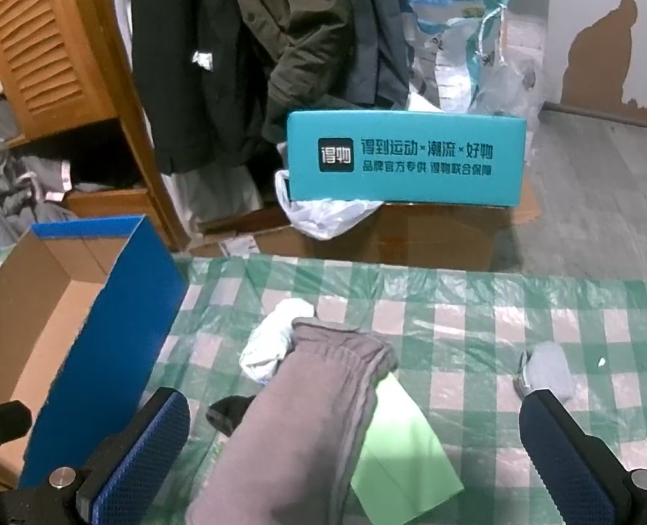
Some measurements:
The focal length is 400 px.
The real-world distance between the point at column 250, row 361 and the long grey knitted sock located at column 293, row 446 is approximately 3.5 inches.
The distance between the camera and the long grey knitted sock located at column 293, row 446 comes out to 10.0 inches.
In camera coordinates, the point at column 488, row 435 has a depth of 11.7 inches.
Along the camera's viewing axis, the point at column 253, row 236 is 32.4 inches out.
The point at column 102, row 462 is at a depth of 2.7 inches.
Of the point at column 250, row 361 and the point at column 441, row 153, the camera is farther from the point at column 441, row 153.
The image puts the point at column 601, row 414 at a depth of 10.9 inches.
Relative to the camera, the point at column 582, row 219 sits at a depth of 37.0 inches.
